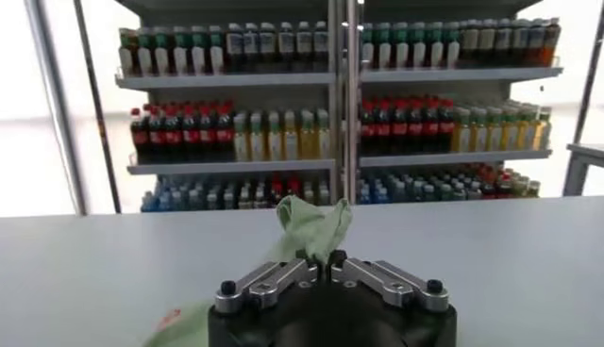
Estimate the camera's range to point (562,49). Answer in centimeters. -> Approximately 179.5 centimeters.
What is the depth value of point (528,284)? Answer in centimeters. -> Approximately 40.0 centimeters.
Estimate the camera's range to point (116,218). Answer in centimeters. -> Approximately 62.0 centimeters.
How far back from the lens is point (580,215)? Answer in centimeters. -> Approximately 58.9 centimeters.
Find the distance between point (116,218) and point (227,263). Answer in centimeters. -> Approximately 31.0 centimeters.
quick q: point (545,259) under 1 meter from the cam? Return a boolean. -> True
